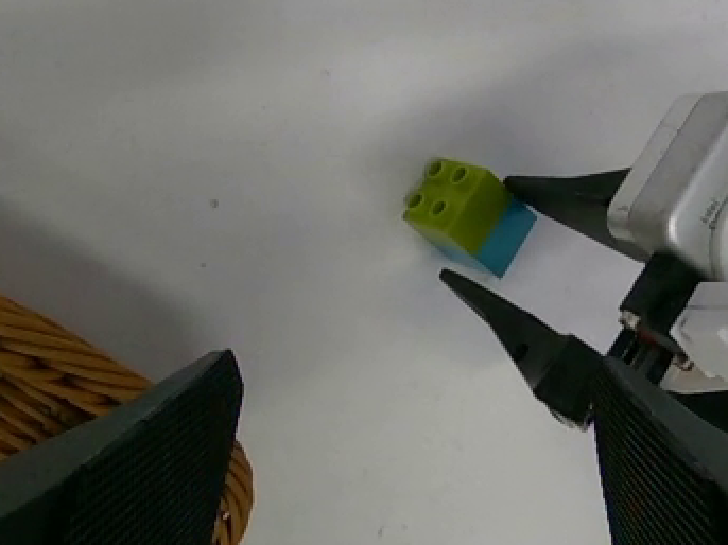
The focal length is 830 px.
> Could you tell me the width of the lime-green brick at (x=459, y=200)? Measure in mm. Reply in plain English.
36 millimetres, roughly.
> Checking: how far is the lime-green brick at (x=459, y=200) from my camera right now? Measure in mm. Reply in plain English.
About 332 millimetres.
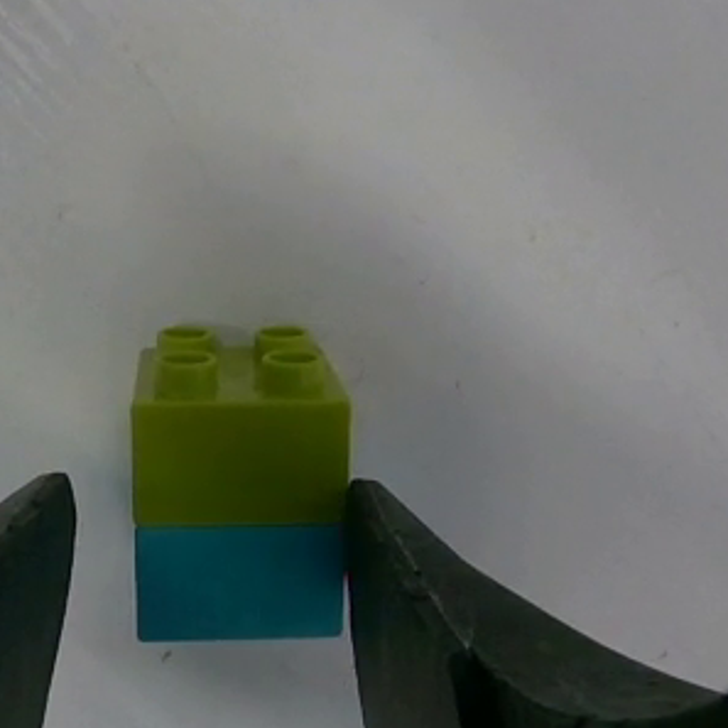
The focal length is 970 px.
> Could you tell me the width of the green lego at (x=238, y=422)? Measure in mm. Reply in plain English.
31 millimetres, roughly.
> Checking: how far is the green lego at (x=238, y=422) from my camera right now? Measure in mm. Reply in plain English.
About 135 millimetres.
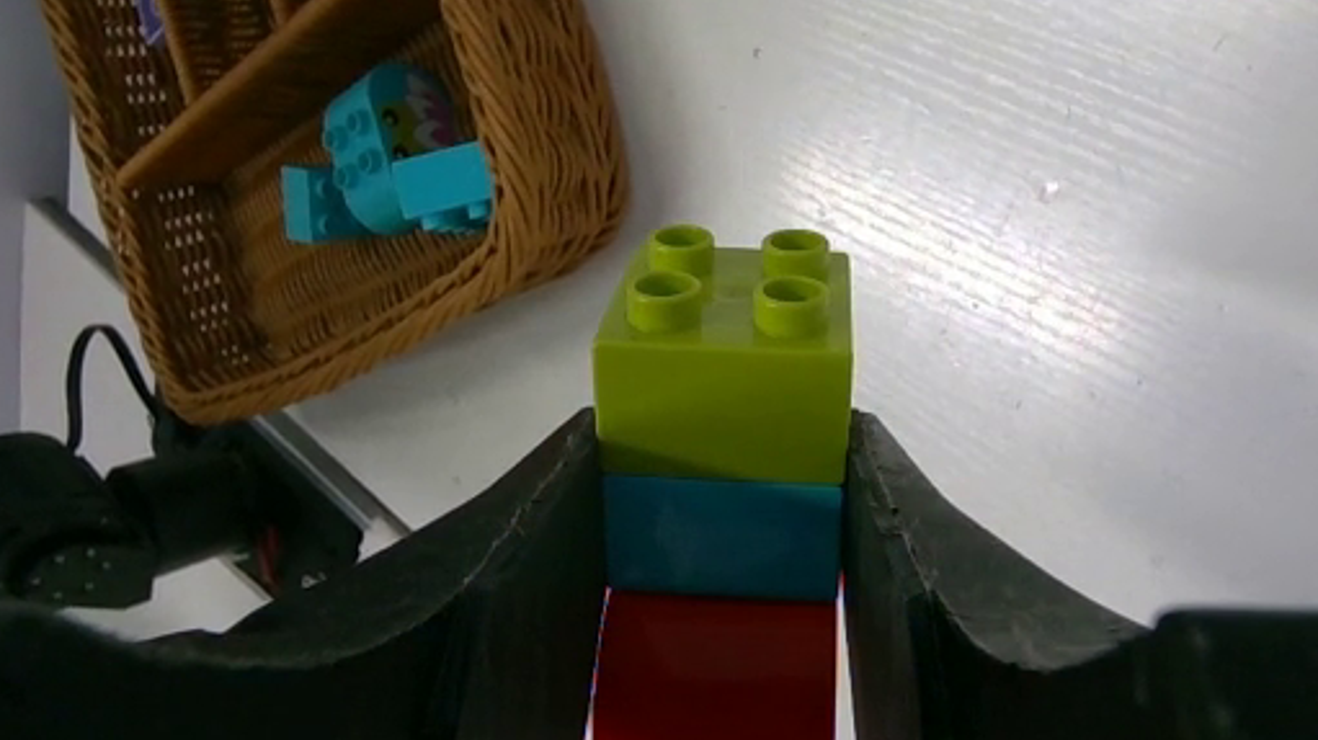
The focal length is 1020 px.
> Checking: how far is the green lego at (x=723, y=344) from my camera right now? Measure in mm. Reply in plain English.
About 122 millimetres.
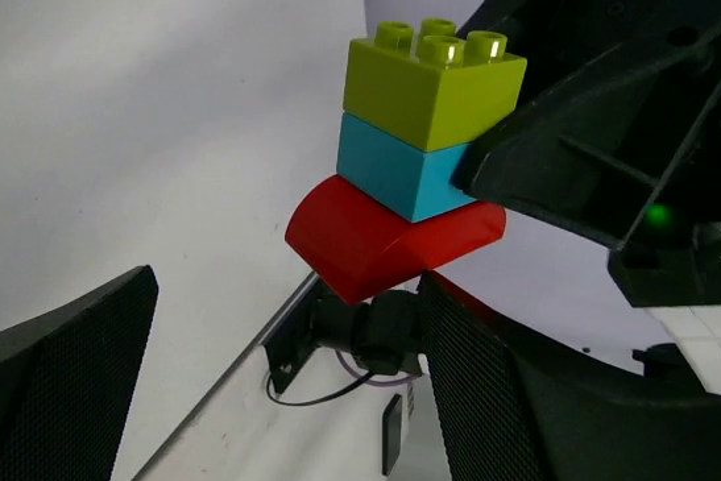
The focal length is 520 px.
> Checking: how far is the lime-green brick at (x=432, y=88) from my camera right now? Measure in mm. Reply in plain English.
About 112 millimetres.
